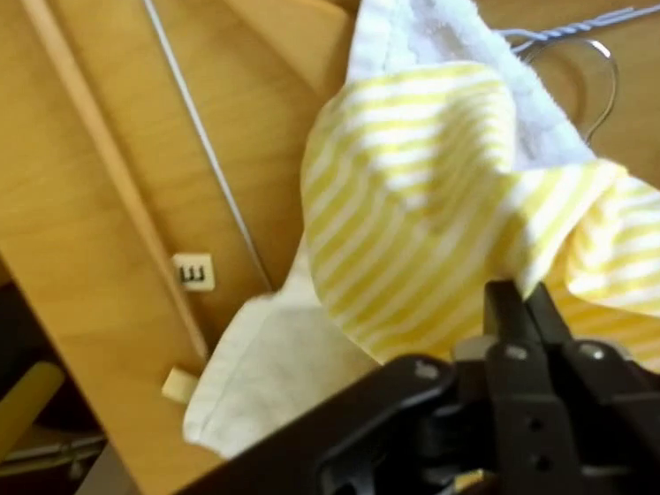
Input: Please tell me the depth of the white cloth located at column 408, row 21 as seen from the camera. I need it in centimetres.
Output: 25.0cm.
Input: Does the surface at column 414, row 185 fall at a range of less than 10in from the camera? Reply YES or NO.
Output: YES.
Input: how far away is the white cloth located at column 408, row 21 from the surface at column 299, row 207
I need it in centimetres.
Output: 9.9cm.
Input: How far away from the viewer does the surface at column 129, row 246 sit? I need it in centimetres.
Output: 32.2cm.
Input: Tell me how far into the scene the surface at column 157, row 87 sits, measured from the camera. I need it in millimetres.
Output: 289mm.
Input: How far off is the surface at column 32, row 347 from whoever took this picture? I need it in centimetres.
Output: 127.1cm.
